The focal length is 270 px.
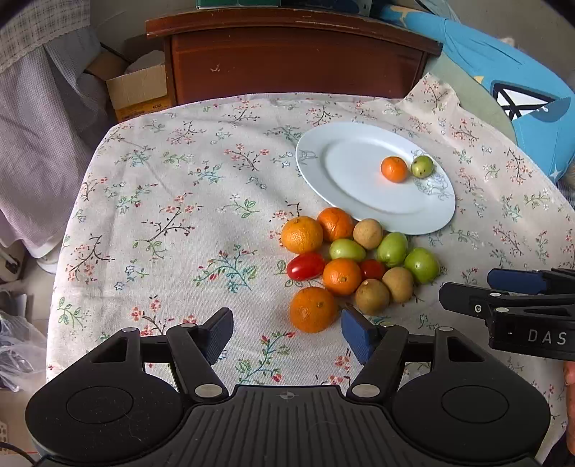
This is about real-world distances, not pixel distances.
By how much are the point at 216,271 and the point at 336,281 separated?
0.310 feet

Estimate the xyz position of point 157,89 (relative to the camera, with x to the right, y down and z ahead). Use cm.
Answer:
(-25.3, -30.8, 41.0)

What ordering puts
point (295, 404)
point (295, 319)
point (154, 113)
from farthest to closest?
point (154, 113), point (295, 319), point (295, 404)

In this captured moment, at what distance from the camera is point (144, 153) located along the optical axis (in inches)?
11.68

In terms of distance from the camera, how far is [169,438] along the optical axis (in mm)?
41

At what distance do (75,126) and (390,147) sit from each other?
553mm

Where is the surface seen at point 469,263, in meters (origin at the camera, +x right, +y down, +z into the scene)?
(0.193, 0.017, 0.237)

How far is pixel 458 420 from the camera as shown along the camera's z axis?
0.041 m

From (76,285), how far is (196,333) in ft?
0.558

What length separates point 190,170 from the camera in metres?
0.283

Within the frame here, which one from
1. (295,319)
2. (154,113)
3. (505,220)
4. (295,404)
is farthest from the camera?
(154,113)

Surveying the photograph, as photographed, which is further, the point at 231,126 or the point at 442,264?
the point at 231,126

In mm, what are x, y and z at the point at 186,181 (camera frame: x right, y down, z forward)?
(-110, -72, 272)

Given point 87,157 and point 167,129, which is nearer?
point 167,129

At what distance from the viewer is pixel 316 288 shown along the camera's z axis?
7.31 inches

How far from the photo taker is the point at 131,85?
1.252 ft

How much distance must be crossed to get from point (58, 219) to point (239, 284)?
505mm

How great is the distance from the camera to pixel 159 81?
0.399m

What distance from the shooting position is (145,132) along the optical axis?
0.323 m

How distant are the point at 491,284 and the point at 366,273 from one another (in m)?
0.117

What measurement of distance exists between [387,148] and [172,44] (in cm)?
34.3

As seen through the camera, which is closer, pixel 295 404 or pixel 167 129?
pixel 295 404

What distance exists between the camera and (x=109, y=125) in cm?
42.8
